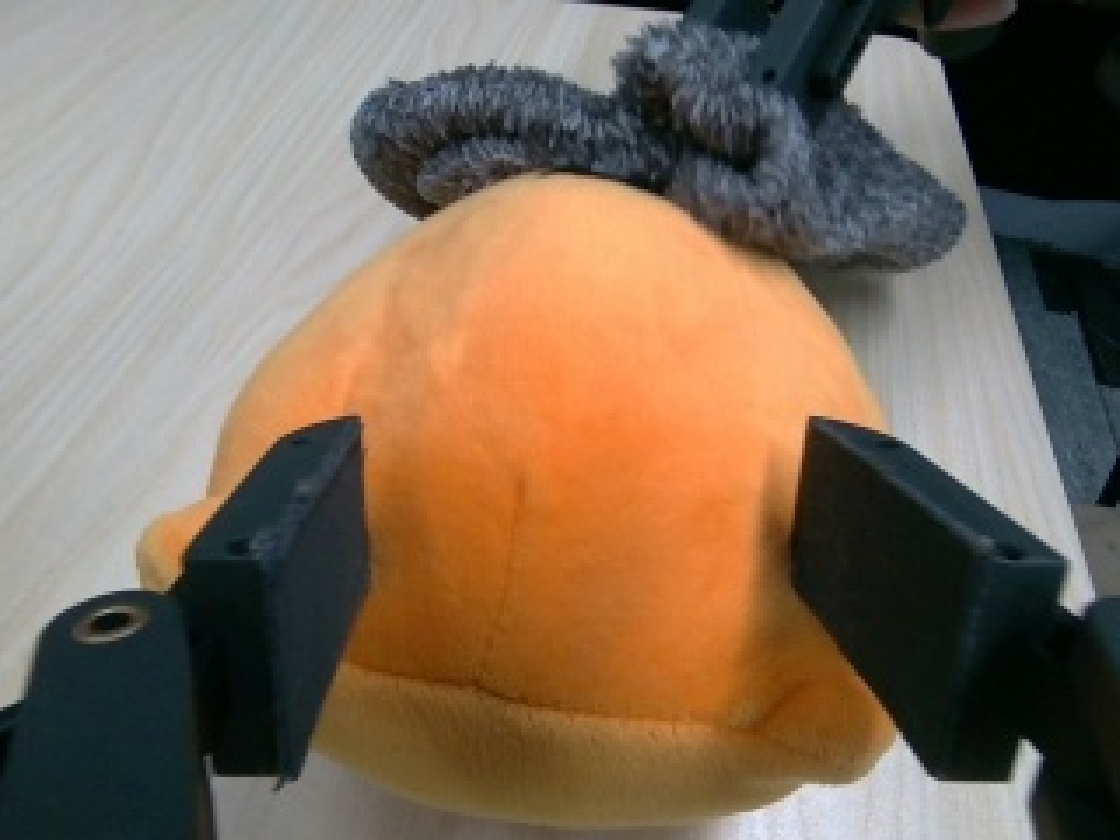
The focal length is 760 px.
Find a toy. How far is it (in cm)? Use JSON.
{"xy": [561, 474], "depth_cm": 9.4}
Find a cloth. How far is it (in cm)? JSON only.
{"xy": [680, 120], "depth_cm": 14.7}
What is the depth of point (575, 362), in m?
0.098
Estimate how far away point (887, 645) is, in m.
0.080
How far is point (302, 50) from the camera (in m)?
0.399
